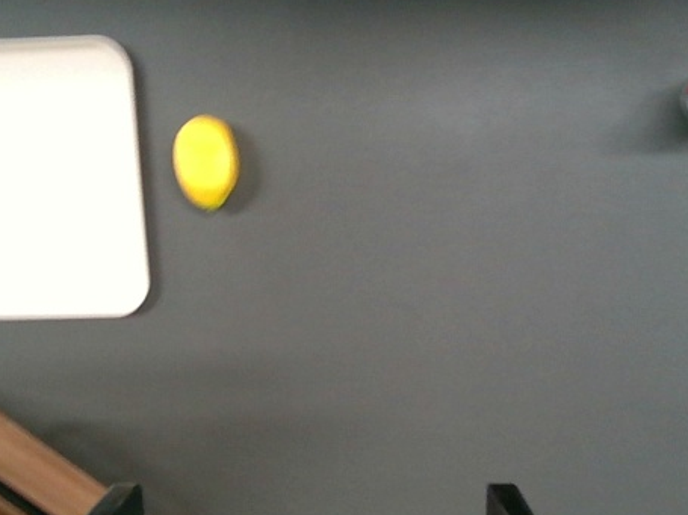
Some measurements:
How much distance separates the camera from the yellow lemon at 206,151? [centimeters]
53.2
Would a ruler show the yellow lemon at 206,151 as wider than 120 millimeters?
no
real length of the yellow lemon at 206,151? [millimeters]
86
